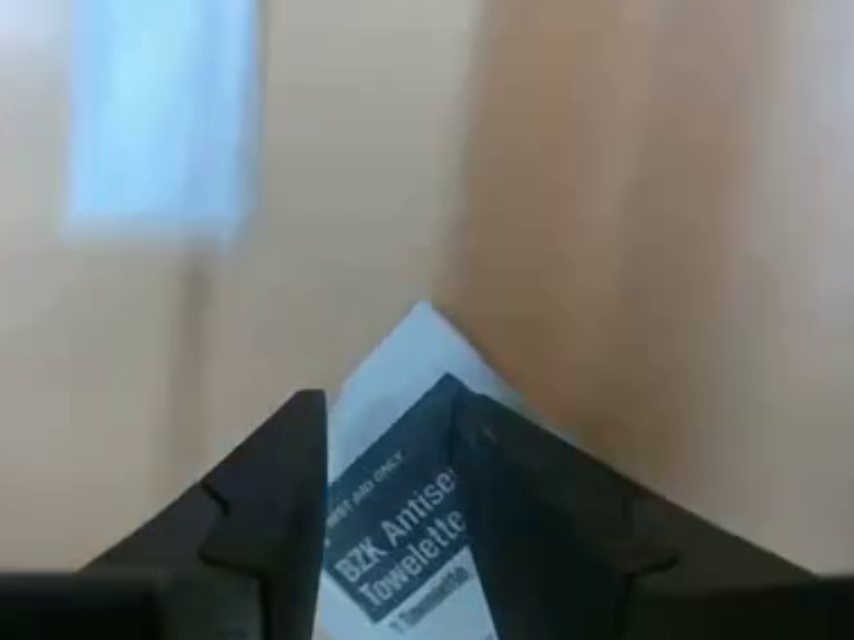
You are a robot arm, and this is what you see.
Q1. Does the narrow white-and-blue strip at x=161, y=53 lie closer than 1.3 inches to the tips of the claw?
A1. no

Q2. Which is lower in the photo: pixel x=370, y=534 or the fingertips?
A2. pixel x=370, y=534

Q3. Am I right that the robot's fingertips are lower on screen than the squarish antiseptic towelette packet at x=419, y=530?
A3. no

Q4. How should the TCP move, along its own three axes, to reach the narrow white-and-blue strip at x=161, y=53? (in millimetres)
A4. left by 34 millimetres, up by 52 millimetres and forward by 12 millimetres

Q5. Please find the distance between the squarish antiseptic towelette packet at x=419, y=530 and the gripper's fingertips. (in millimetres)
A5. 16 millimetres

